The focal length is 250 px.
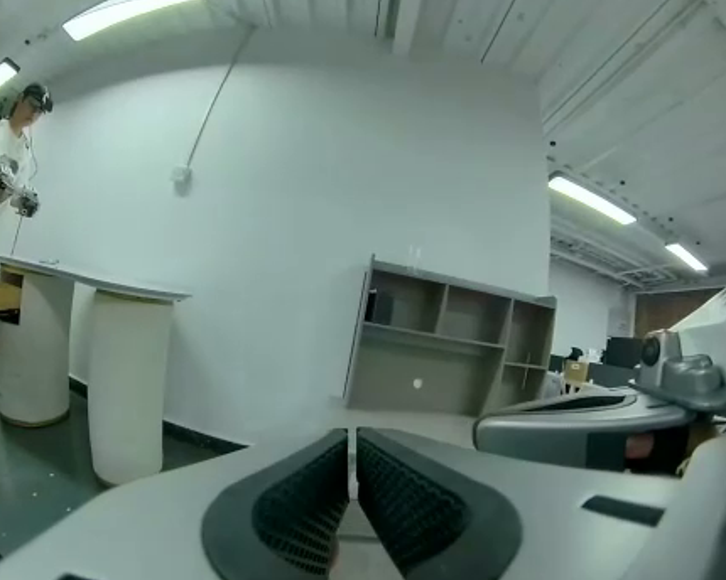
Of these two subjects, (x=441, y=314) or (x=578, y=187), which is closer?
(x=441, y=314)

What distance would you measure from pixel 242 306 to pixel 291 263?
0.289 metres

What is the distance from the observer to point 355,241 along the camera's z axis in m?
1.129

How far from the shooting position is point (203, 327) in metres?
1.037

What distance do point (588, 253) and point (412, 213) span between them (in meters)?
4.557

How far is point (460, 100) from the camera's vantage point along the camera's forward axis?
50.04 inches

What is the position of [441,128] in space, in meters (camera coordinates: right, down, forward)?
(0.421, -0.865, 1.233)

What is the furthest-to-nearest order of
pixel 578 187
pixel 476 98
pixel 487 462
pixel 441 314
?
1. pixel 578 187
2. pixel 476 98
3. pixel 441 314
4. pixel 487 462

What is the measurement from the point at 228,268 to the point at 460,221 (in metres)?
1.101

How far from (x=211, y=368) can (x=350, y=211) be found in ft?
3.147

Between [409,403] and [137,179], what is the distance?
183.5 cm

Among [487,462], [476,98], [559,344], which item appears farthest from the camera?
[559,344]

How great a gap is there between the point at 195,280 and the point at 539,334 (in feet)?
5.399

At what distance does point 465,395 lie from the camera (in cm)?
108.0

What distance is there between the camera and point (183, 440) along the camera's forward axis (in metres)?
0.959

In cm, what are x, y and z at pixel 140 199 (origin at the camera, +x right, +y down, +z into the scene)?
(-117.2, -50.6, 106.6)

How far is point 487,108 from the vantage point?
4.209ft

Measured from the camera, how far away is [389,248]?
113.8cm

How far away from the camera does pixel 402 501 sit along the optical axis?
67 millimetres

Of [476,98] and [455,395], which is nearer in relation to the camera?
[455,395]

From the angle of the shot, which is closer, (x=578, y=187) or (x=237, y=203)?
(x=237, y=203)

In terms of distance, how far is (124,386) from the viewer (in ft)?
1.930

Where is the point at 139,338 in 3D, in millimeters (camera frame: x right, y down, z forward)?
(-702, 141, 632)
